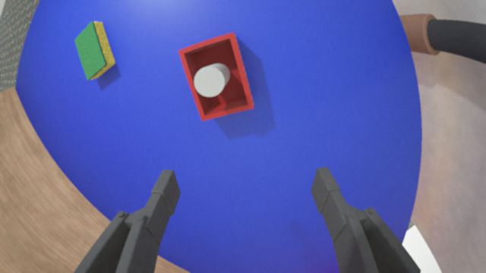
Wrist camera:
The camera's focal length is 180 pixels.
Is the tray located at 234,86 right of the gripper or left of it?
Answer:
left
Exercise: find the lateral displacement from the fingertips to the sponge.
Answer:
24.4 cm to the left
Camera view: the cylinder left or right of the gripper?
Answer:
left
The sponge — how far ahead of the fingertips along the approach axis?
Answer:
13.4 cm
Is the gripper's aim off pixel 254,132 by no more than 2 cm? Yes or no?
Answer:
no
